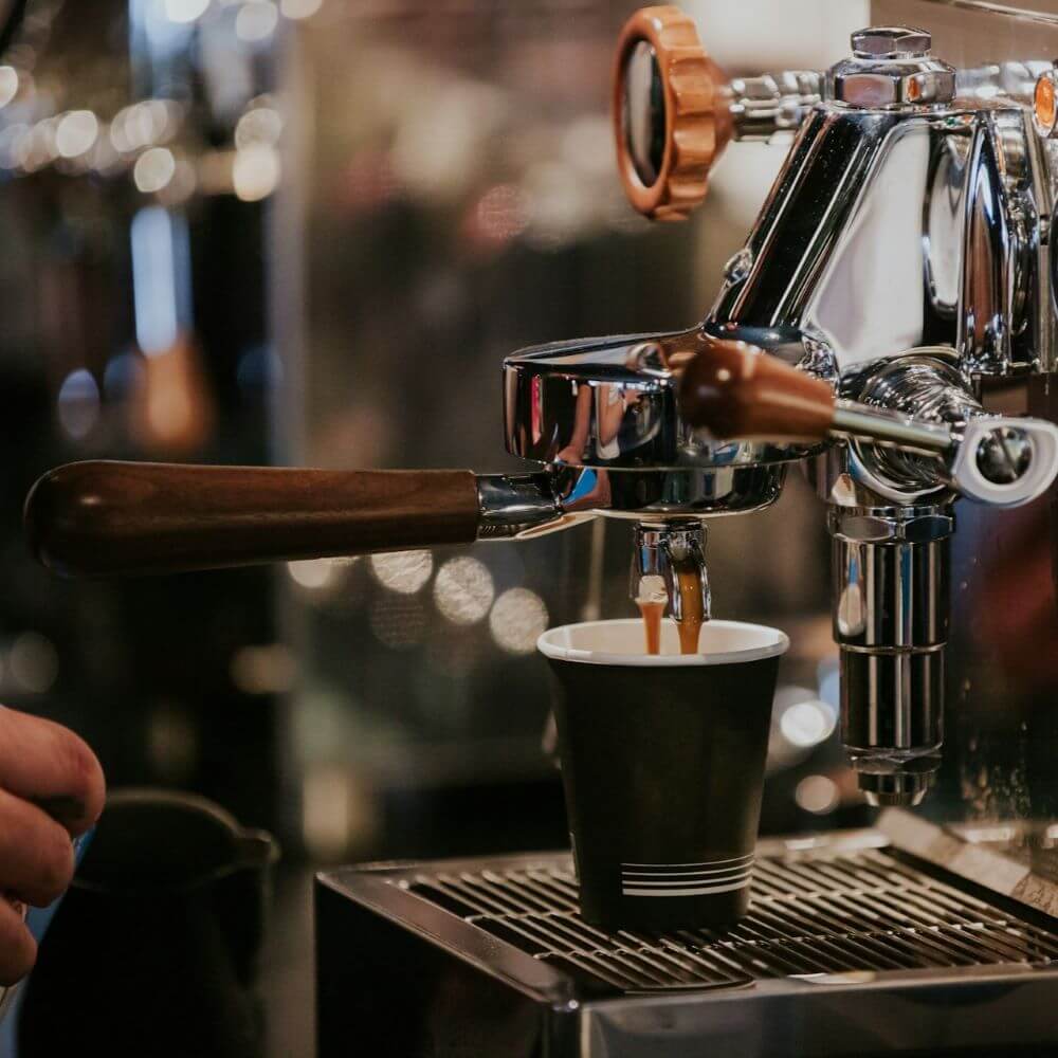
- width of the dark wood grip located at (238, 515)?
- ~2.6 cm
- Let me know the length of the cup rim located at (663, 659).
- ~7.3 cm
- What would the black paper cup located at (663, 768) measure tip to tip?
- ~9.0 cm
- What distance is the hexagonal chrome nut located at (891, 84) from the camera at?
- ~79.1 cm
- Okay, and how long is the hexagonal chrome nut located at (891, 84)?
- ~3.7 cm
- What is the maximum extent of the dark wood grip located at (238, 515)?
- ~12.4 cm
